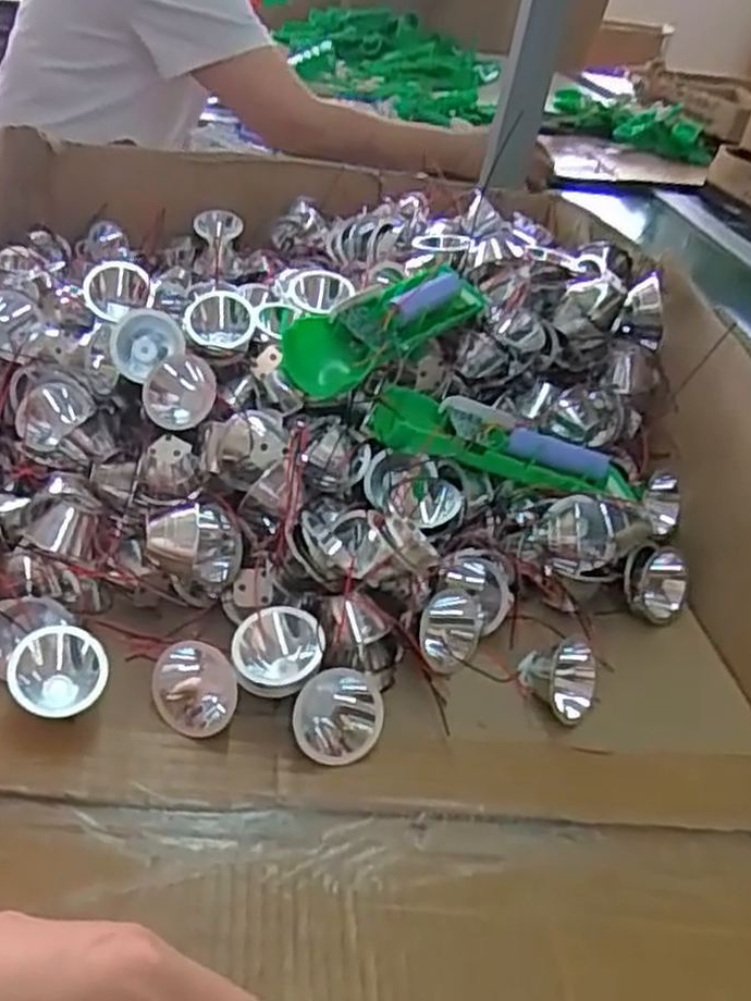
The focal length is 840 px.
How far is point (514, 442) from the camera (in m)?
0.491
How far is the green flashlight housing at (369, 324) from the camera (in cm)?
52.4
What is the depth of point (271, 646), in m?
0.398
